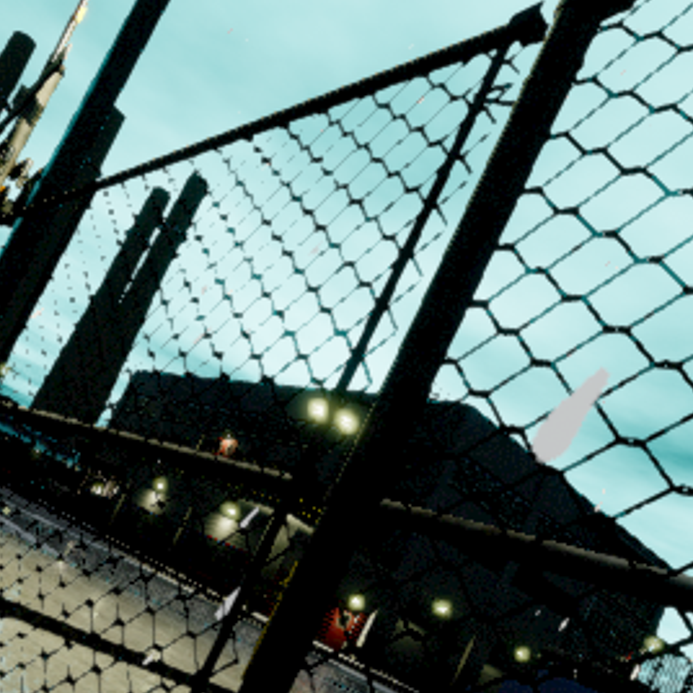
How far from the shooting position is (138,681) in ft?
16.2

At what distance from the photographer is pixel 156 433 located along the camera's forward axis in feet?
225

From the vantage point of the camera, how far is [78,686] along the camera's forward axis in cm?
392

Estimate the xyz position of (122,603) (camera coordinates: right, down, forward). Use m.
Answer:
(-2.47, 2.86, 8.56)

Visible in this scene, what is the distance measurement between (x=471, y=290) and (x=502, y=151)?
307 mm

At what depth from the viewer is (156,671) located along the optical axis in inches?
220

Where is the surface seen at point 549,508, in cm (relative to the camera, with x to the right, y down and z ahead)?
(1160, 1005, 5146)

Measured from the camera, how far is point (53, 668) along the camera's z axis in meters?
4.03

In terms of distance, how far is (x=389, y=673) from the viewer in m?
44.0

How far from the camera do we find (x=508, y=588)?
161ft

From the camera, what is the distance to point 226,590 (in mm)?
38754

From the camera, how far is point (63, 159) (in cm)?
576

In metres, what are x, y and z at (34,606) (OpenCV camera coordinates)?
(-2.11, 1.77, 5.15)
